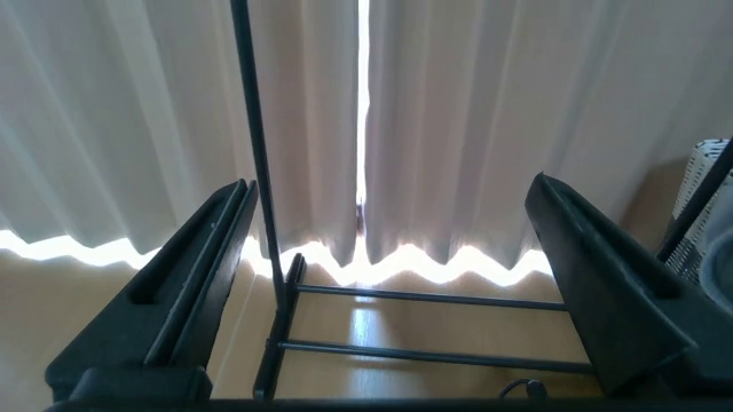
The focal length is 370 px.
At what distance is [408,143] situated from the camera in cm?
81.8

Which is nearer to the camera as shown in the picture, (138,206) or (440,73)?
(440,73)

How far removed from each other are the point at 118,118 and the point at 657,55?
3.579 feet

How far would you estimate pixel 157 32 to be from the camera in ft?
2.25

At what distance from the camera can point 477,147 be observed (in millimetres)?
803

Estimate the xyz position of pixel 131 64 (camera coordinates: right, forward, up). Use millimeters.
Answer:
(-471, 769, 282)

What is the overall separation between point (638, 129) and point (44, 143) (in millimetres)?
1311

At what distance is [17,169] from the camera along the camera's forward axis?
94.2cm

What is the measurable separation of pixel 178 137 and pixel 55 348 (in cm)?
56.4

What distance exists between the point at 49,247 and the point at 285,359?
80.6 centimetres

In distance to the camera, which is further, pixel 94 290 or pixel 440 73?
pixel 94 290

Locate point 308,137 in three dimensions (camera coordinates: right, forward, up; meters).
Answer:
(-0.121, 0.864, 0.149)

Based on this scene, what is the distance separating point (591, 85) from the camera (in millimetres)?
711

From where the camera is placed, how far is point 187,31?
0.70 m

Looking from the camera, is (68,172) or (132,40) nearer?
(132,40)

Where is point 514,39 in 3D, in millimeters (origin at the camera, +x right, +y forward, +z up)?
(278, 683, 297)

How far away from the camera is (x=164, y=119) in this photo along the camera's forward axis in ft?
2.69

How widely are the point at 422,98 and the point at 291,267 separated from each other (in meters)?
0.56

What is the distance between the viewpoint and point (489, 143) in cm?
80.5

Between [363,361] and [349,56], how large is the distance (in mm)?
630

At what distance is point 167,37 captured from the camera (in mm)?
698
